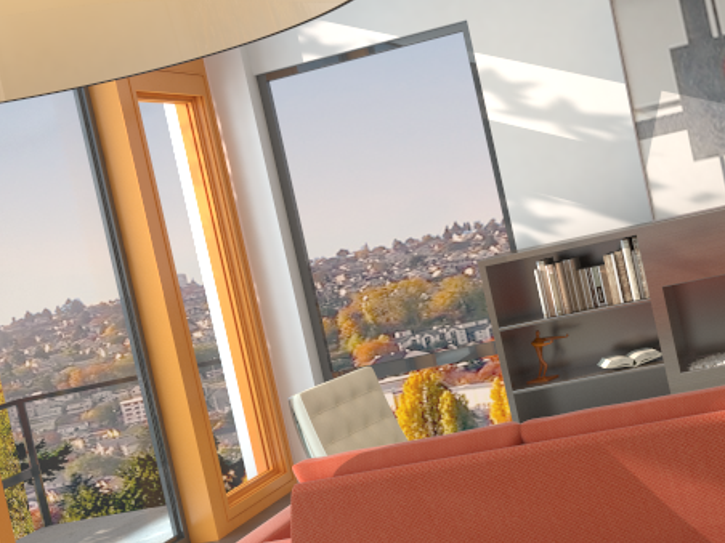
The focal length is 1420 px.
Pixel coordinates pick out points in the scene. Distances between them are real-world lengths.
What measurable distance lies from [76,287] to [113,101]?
109cm

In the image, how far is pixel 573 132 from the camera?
330 inches

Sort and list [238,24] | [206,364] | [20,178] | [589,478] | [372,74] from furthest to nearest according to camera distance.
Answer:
1. [372,74]
2. [206,364]
3. [20,178]
4. [589,478]
5. [238,24]

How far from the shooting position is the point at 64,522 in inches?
263

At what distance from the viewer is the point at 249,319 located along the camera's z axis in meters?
8.77

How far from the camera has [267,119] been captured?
29.5 feet

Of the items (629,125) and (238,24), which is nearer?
(238,24)

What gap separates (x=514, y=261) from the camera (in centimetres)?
840

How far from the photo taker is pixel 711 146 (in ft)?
25.7

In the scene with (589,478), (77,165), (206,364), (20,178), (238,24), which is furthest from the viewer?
(206,364)

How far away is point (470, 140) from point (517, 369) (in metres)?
1.47

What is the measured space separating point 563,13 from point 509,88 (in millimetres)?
545

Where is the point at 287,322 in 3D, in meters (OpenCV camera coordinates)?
(-0.46, 0.32, 8.88)

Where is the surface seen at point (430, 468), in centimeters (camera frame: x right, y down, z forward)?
(18, 52, 373)

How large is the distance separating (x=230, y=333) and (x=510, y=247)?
1.78m

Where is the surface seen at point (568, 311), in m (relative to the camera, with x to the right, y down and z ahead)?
(1.14, 0.22, 7.82)

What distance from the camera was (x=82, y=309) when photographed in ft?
23.7

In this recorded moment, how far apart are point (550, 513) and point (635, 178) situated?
16.1 ft

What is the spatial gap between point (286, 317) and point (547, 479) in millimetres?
5327

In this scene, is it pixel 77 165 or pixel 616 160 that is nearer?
pixel 77 165

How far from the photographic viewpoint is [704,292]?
758 cm

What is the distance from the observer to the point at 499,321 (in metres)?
7.97

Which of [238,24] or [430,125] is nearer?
[238,24]
